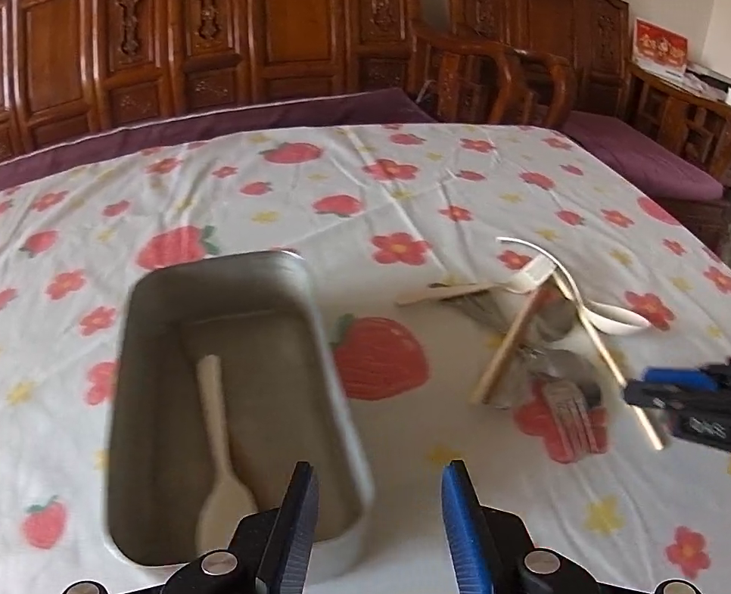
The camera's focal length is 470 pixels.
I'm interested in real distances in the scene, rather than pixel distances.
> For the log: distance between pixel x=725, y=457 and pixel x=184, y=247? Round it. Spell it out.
forty-nine centimetres
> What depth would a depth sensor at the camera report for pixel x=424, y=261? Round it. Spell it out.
forty-one centimetres
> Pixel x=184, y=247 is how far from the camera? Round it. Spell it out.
forty-two centimetres
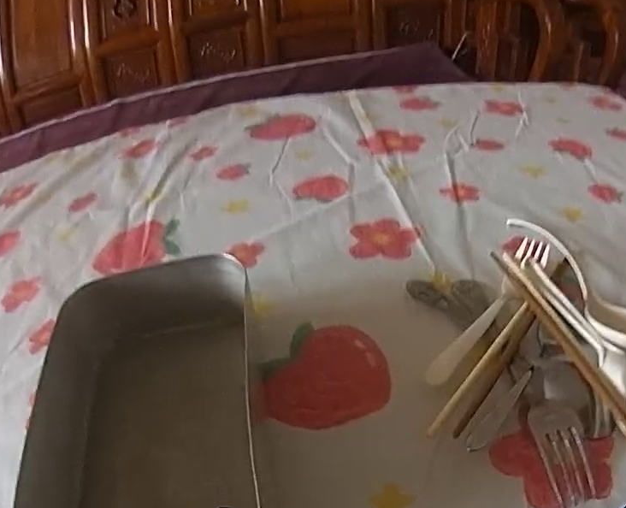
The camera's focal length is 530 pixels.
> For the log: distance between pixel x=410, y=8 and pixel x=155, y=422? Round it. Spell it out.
one hundred twenty-one centimetres
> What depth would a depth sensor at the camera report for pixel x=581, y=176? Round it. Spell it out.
forty-seven centimetres
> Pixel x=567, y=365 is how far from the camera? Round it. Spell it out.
twenty-seven centimetres
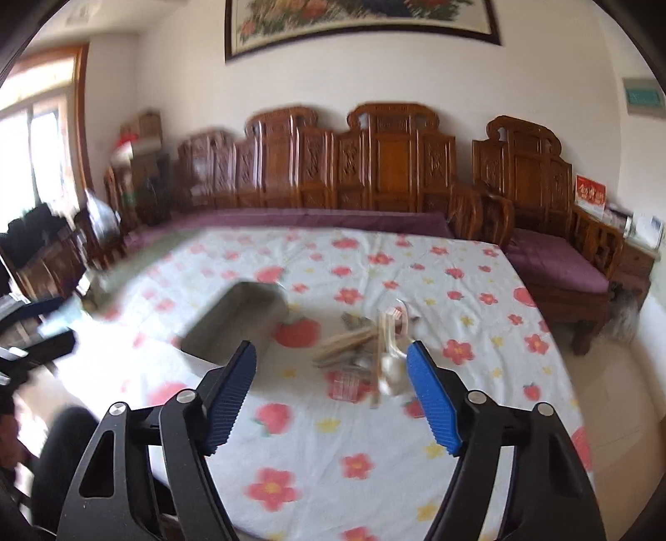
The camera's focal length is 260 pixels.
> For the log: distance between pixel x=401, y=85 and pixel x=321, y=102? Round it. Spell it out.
forty-eight centimetres
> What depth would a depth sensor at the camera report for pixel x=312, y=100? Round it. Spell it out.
one hundred twenty-eight centimetres
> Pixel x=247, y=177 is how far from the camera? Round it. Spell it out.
one hundred fifty-five centimetres
